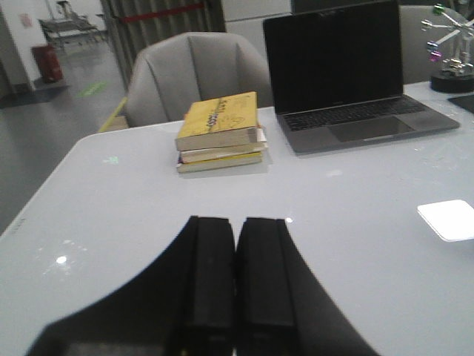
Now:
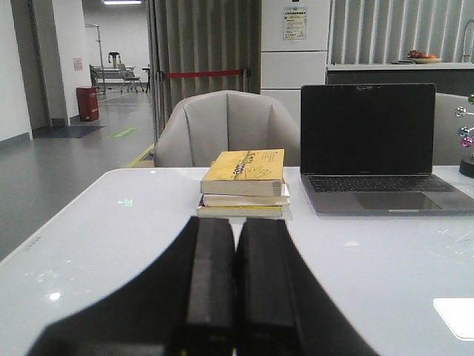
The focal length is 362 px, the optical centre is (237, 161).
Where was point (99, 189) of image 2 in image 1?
[75, 160]
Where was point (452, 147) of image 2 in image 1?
[421, 63]
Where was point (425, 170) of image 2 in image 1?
[396, 91]
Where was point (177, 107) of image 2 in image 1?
[138, 59]
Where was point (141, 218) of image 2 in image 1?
[122, 185]
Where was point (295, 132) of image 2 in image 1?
[265, 69]
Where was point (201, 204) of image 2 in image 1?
[180, 161]
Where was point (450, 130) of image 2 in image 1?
[417, 45]
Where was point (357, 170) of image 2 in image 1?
[330, 101]
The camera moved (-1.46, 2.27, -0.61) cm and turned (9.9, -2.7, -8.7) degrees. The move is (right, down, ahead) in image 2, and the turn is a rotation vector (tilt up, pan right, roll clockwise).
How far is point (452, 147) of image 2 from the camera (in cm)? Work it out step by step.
In image 1: (421, 63)
Lens distortion: small
Corrected for the turn = (421, 63) rotated by (-9.9, 2.7, 8.7) degrees = (446, 156)
Shift in y = 156 − 147 = 9 px, too small to triangulate
Estimated depth ≈ 102.1 cm
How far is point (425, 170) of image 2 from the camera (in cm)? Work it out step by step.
In image 1: (396, 91)
Lens distortion: small
Corrected for the turn = (396, 91) rotated by (-9.9, 2.7, 8.7) degrees = (419, 180)
Shift in y = 180 − 170 = 10 px
Pixels from centre = 180 − 161 = 19 px
Depth = (focal length × move down − pixels from centre × move ahead) ÷ shift = (362 × 2.27 − 19 × (-0.61)) ÷ 10 = (821.74 − (-11.59)) ÷ 10 = 833.33 ÷ 10 = 83.3 cm
